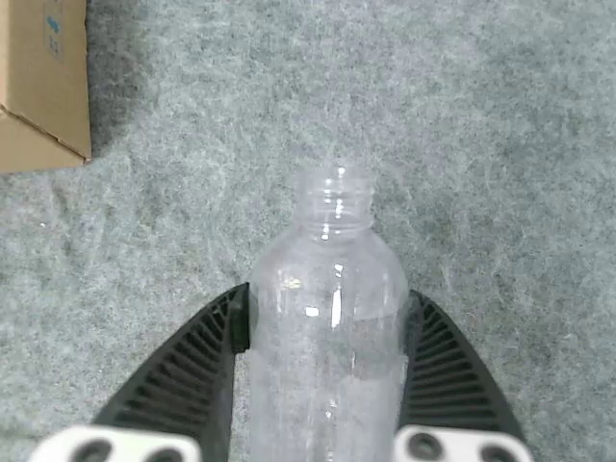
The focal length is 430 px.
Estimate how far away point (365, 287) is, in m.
0.118
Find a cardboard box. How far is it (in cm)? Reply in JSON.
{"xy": [43, 74], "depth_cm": 15.4}
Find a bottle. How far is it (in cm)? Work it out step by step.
Pixel: (330, 289)
Endpoints: (250, 314), (399, 316)
Apparent size = √((399 - 250)² + (316 - 314)²) = 149 px
Actual size ≈ 4.2 cm
Distance = focal length × actual size / apparent size = 430 × 4.2 / 149 = 12.1 cm
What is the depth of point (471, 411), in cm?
8.3
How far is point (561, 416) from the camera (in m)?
0.169
